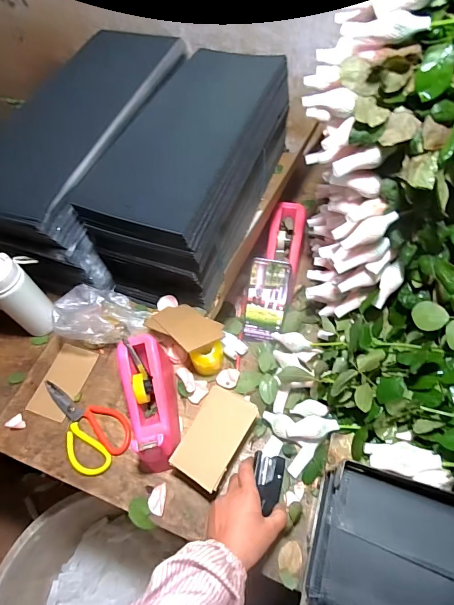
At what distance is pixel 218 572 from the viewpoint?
0.42 meters

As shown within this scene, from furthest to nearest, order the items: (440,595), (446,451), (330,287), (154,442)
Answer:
(330,287) > (154,442) > (446,451) > (440,595)

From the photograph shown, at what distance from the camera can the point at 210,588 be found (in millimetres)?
413

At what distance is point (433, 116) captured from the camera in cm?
46.4

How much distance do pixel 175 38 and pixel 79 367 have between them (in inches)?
31.74

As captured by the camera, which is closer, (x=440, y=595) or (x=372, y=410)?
(x=440, y=595)

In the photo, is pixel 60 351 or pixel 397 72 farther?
pixel 60 351

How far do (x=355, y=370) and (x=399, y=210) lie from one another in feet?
0.79

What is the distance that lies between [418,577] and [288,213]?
0.61 meters

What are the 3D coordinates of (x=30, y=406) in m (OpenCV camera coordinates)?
(-0.364, 0.192, 0.683)

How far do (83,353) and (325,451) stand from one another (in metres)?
0.48

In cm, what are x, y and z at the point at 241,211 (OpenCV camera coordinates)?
(3.2, -19.8, 79.8)

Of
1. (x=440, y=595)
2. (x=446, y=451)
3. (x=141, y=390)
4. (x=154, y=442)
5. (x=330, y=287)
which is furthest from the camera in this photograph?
(x=330, y=287)

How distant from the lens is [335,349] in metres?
0.63

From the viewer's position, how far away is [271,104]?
0.79 metres

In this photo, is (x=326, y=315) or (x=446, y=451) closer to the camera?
(x=446, y=451)

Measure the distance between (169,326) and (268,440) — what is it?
0.27 meters

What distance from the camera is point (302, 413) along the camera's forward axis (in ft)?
2.03

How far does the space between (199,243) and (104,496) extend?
0.44 meters

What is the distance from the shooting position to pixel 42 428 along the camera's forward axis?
66.1 cm

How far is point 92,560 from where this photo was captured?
108.4cm

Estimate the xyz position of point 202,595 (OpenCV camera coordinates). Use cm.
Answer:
(-2.7, 32.3, 40.6)

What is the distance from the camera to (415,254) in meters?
0.56
